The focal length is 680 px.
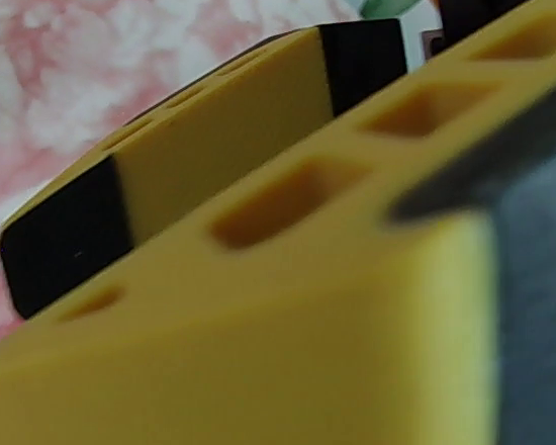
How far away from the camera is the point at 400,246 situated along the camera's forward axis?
3.1 centimetres

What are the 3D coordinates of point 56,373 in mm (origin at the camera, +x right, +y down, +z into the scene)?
(-14, 10, 42)

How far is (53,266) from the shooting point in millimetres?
97

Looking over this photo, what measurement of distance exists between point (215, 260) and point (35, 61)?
0.342 metres

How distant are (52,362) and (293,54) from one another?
77 millimetres

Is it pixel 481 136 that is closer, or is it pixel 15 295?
pixel 481 136

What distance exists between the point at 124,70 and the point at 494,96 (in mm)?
366

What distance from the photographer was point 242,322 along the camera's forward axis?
0.113 ft

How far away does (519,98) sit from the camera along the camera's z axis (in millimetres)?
40

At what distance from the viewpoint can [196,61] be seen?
1.413 ft

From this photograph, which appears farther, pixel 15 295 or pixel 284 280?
pixel 15 295

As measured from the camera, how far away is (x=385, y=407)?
0.105ft

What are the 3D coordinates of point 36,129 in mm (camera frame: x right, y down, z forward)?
(-120, -48, 328)

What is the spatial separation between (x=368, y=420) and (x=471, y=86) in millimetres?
25

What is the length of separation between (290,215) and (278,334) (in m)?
0.016

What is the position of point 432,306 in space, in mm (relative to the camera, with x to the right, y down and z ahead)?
(7, 4, 30)

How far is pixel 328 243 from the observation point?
36mm

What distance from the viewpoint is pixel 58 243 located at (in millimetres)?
97

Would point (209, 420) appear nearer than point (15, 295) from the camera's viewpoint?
Yes

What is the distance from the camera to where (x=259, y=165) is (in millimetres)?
108
